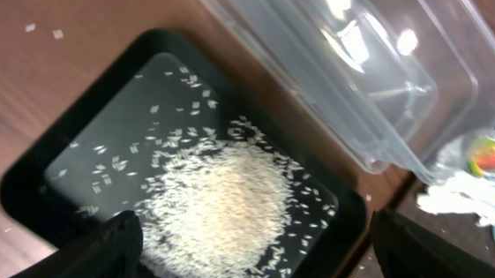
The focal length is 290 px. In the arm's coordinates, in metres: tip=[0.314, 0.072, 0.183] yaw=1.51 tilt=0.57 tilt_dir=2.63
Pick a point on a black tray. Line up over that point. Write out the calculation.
Black tray: pixel (41, 197)
Spot straight below the gripper: (200, 168)
Offset right in the picture ≈ -0.134 m
Offset up in the picture ≈ -0.023 m
Picture right, in the arm's axes = (cos(yaw), sin(yaw)) = (cos(1.51), sin(1.51)) = (0.061, 0.998)
Picture up, in the arm's axes = (-sin(yaw), cos(yaw)) = (-0.998, 0.061)
Move = offset right × picture right + offset up × picture up = -0.134 × (0.061, 0.998) + (-0.023) × (-0.998, 0.061) = (0.015, -0.135) m
New position = tip + move = (0.314, 0.072) + (0.015, -0.135) = (0.329, -0.063) m
Length of the move = √(0.015² + (-0.135)²) = 0.136 m
Already lined up (within 0.02 m)? 0.136 ≥ 0.02, so no
